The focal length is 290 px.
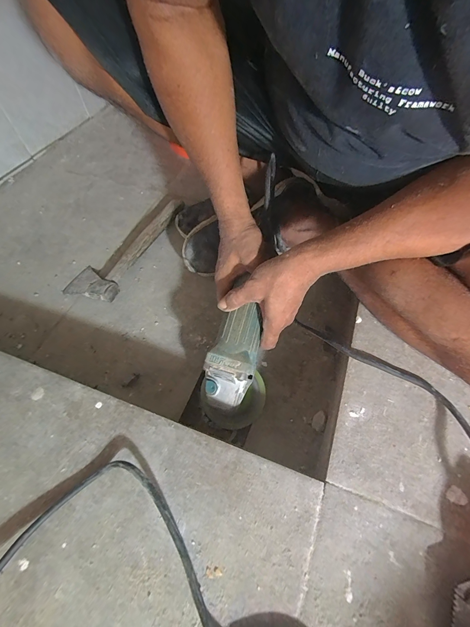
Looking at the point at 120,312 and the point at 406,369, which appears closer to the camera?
the point at 406,369

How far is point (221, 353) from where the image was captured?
15.46 inches

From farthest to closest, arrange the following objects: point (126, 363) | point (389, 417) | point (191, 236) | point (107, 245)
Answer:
point (107, 245) → point (191, 236) → point (126, 363) → point (389, 417)

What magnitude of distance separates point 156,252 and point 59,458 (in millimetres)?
428

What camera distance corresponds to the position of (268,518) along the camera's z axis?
0.294 meters

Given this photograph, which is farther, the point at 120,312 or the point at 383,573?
the point at 120,312

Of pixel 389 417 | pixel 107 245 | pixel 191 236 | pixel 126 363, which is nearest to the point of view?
pixel 389 417

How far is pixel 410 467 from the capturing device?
0.313 metres

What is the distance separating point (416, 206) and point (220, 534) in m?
0.387

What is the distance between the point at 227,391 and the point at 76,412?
19.4 cm

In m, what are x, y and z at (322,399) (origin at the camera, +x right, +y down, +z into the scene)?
(0.135, 0.133, 0.444)

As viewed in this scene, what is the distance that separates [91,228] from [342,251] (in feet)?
1.949

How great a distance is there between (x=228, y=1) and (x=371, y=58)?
27.4 centimetres

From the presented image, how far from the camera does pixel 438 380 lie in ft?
1.196

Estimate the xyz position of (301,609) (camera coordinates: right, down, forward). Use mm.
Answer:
(60, 266, 258)

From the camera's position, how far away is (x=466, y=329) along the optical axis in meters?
0.285

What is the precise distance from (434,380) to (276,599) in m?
0.297

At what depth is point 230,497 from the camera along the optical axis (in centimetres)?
30.5

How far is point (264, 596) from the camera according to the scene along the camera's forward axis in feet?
0.862

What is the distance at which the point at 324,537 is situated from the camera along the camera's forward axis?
28.5 centimetres

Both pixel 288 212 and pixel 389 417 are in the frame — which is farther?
pixel 288 212

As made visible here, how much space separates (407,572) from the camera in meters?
0.267

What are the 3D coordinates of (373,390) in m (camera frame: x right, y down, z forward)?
(0.173, 0.097, 0.360)
